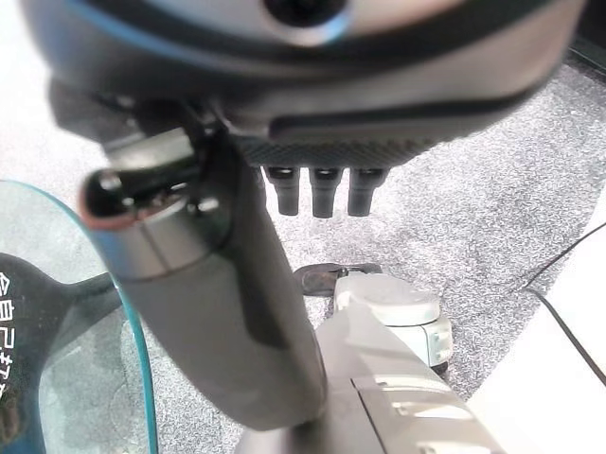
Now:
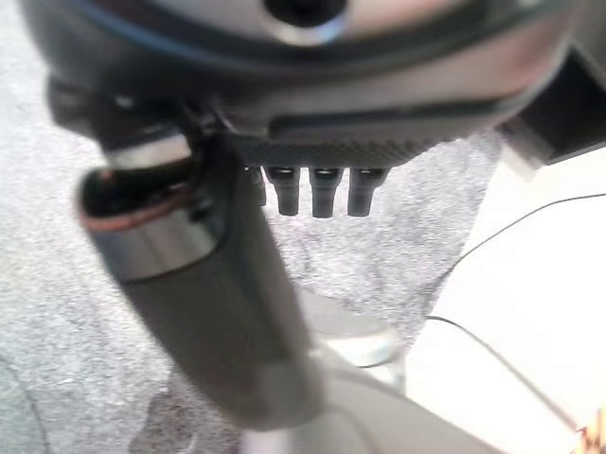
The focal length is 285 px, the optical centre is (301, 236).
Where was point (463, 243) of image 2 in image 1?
[583, 223]
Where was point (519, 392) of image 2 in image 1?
out of view
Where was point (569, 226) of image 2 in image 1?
out of view
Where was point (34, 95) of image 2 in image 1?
hidden
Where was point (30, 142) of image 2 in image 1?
hidden
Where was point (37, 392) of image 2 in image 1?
hidden
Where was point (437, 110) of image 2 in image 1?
on the gripper
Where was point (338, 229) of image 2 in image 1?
[434, 216]
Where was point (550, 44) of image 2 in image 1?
on the gripper
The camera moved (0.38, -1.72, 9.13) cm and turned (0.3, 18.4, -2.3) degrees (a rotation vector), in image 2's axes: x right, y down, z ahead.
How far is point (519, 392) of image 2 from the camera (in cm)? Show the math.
In image 1: out of view, so can't triangulate
Depth by eye ≈ 60.8 cm
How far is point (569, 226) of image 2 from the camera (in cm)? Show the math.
In image 1: out of view, so can't triangulate
Depth by eye ≈ 67.0 cm
